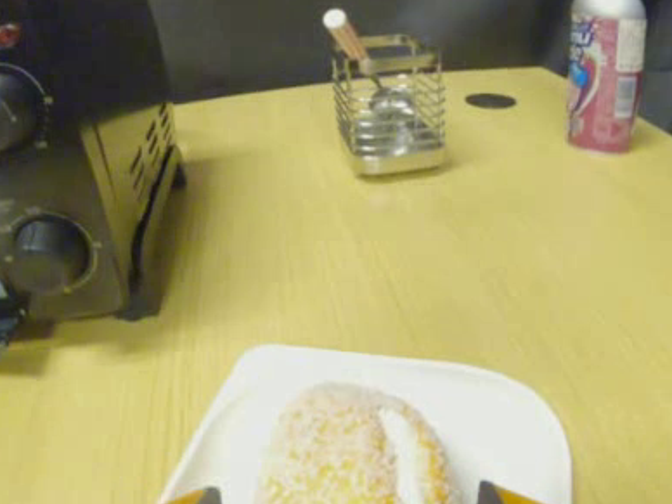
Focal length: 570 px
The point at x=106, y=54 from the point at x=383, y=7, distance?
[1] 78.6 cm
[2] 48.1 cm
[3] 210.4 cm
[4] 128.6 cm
[2]
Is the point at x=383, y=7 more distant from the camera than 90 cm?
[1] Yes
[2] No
[2]
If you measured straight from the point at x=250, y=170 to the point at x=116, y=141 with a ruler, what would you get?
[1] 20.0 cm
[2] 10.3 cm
[1]
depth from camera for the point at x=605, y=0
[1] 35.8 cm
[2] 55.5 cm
[1]
